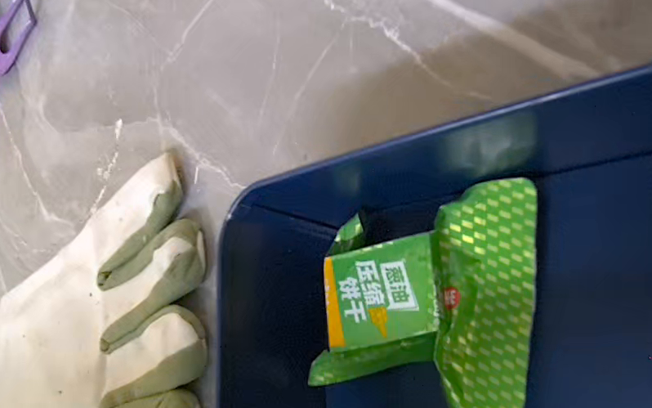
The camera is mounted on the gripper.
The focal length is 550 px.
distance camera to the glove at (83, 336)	0.313 m
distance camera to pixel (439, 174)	0.174 m
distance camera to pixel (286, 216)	0.198 m
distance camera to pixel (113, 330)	0.295 m
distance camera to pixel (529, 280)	0.167 m
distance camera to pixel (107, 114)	0.352 m
